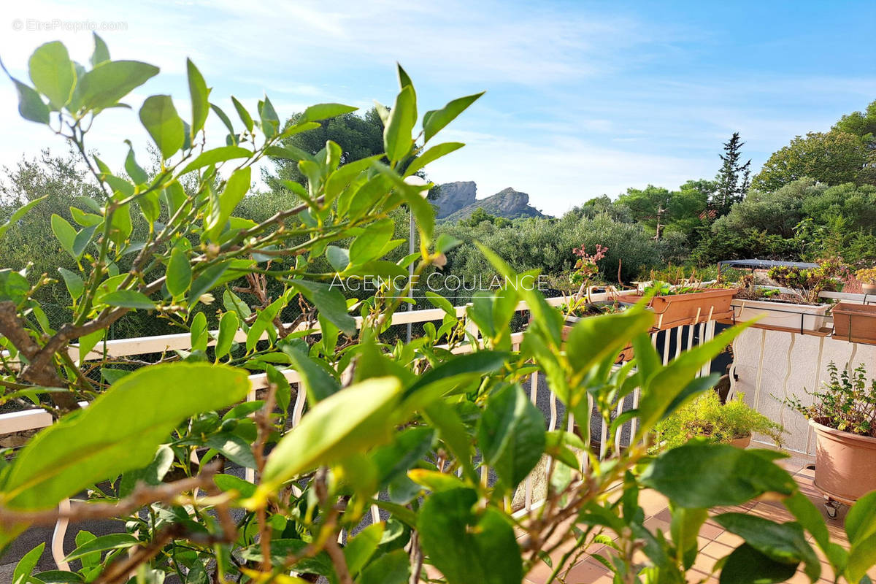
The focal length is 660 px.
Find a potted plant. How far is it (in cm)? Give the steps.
Location: (715, 423)
Edge pixels: (654, 427), (780, 424)
Size in pixels = √((780 − 654)² + (427 − 424)²) = 126 px
True size ≈ 62.7 cm
Distance = focal length × true size / size in pixels = 660 × 62.7 / 126 = 328.4 cm
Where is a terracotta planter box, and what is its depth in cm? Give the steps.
Location: (688, 306)
Edge pixels: (618, 299), (730, 302)
Size in pixels = √((730 − 618)² + (302 − 299)²) = 112 px
True size ≈ 65.8 cm
Distance = focal length × true size / size in pixels = 660 × 65.8 / 112 = 387.8 cm
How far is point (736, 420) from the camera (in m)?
3.31
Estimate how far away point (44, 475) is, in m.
0.93
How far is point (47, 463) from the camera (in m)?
0.93
